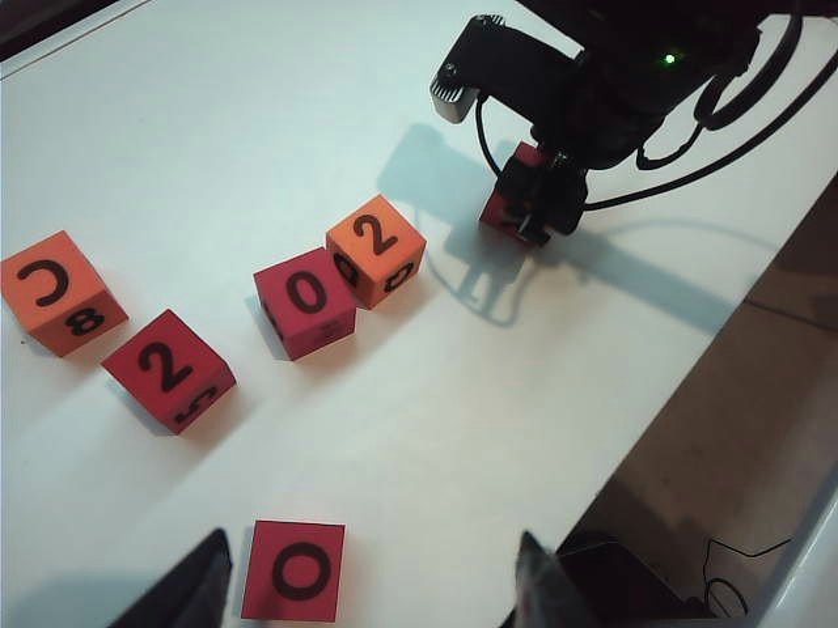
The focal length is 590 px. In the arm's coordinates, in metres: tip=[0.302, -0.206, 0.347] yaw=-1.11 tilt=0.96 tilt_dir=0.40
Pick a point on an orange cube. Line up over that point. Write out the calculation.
Orange cube: pixel (56, 293)
Going straight down, the gripper lands at: (368, 589)
Offset right in the image ≈ -0.200 m
Offset up in the image ≈ 0.160 m
Image right, in the arm's axes = (cos(yaw), sin(yaw)) = (cos(-1.11), sin(-1.11)) = (0.445, -0.896)
Image up, in the arm's axes = (-sin(yaw), cos(yaw)) = (0.896, 0.445)
Move = offset right * image right + offset up * image up = -0.200 * (0.445, -0.896) + 0.160 * (0.896, 0.445) = (0.054, 0.250) m
New position = tip + move = (0.302, -0.206) + (0.054, 0.250) = (0.356, 0.044) m
Distance to move = sqrt(0.054^2 + 0.250^2) = 0.256 m
Lined up to begin with (within 0.02 m)? 0.256 >= 0.02, so no
